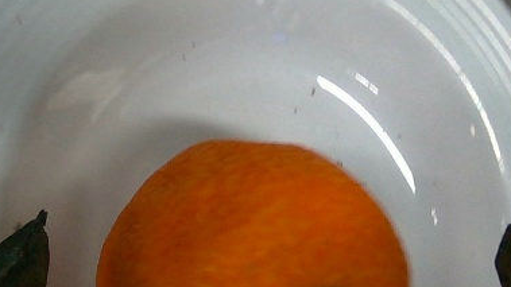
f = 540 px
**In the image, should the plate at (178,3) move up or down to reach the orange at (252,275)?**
Down.

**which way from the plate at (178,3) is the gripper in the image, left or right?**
Right.

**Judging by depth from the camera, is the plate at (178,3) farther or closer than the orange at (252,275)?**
Farther.

